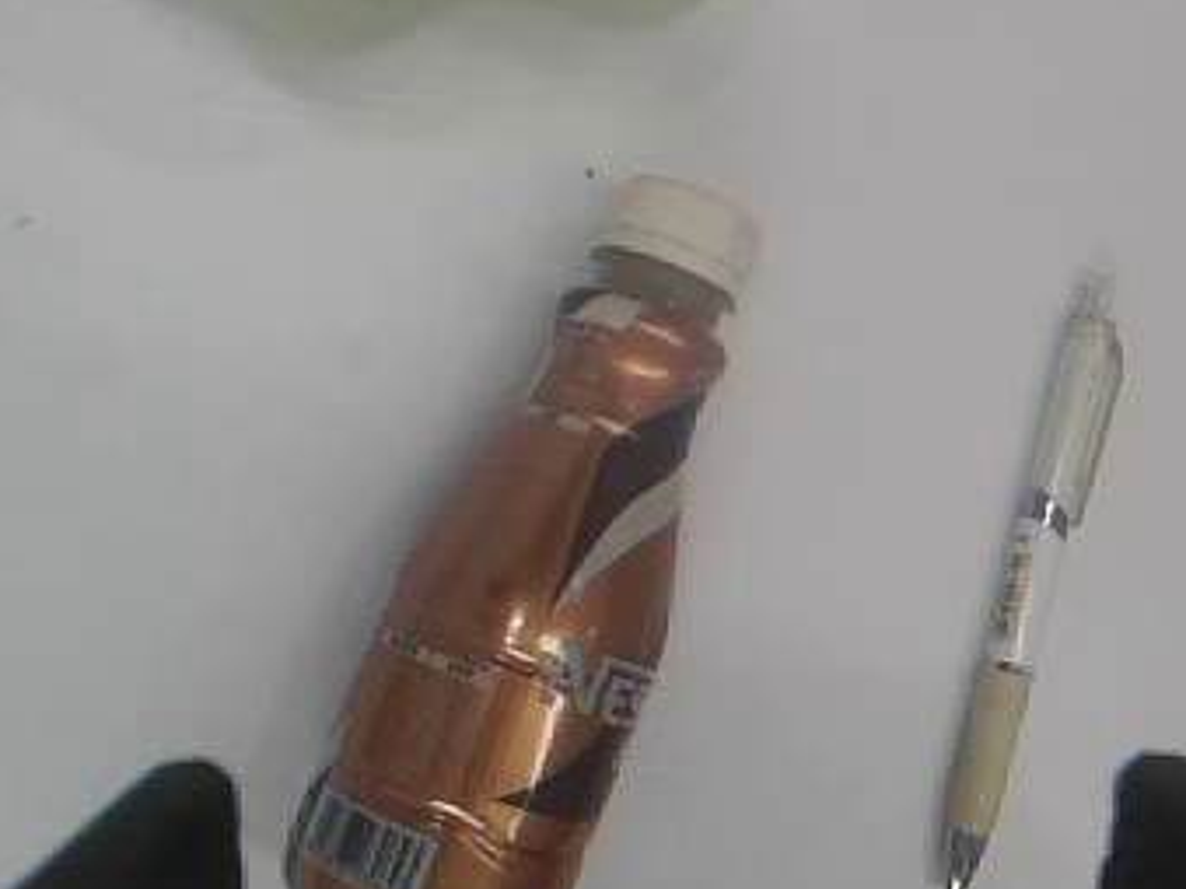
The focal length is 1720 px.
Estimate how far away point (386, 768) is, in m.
0.333
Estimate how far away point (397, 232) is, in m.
0.384
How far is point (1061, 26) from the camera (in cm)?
40.9
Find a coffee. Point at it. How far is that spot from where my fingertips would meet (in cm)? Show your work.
Where the fingertips would meet: at (675, 883), depth ≈ 12.0 cm
Coffee: at (530, 663), depth ≈ 33.1 cm
Forward = object depth - fingertip depth = 33.1 - 12.0 = 21.1 cm
Right of the fingertips ≈ -2.4 cm
Down from the fingertips ≈ 1.3 cm
Distance = √(forward² + right² + down²) = √(21.1² + (-2.4)² + 1.3²) = 21.3 cm
